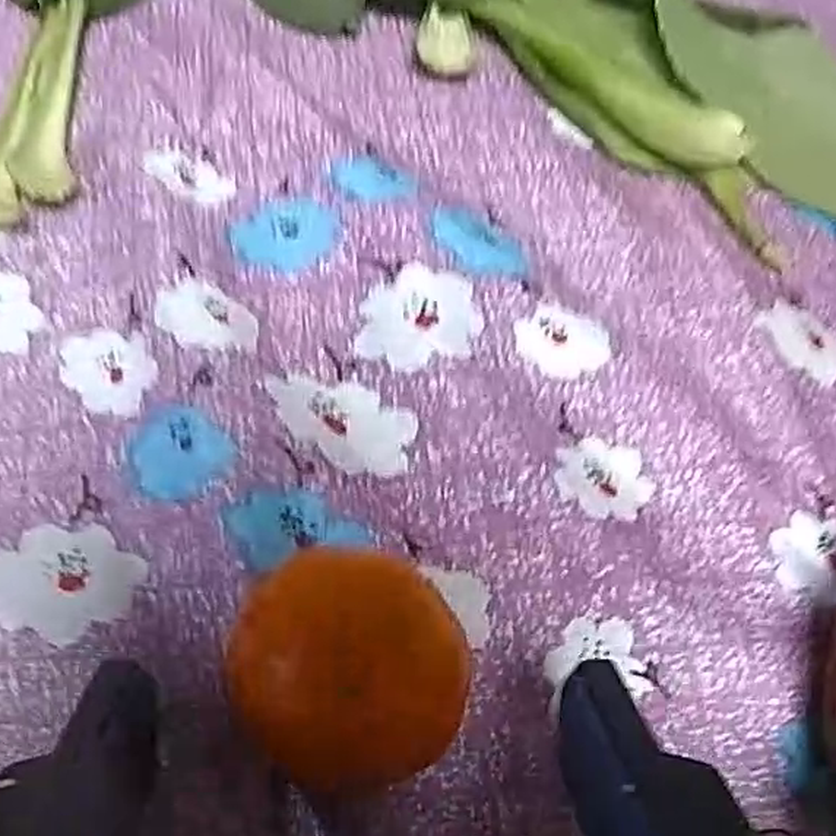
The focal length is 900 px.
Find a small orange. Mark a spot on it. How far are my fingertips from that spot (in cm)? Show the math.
Where the fingertips would meet: pixel (357, 678), depth ≈ 13.1 cm
Small orange: pixel (348, 656), depth ≈ 10.8 cm
Forward = object depth - fingertip depth = 10.8 - 13.1 = -2.3 cm
Right of the fingertips ≈ -0.1 cm
Down from the fingertips ≈ -0.9 cm
Distance = √(forward² + right² + down²) = √((-2.3)² + (-0.1)² + (-0.9)²) = 2.5 cm
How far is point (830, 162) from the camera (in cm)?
22.3
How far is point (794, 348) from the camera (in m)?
0.179
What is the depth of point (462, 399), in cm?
16.3
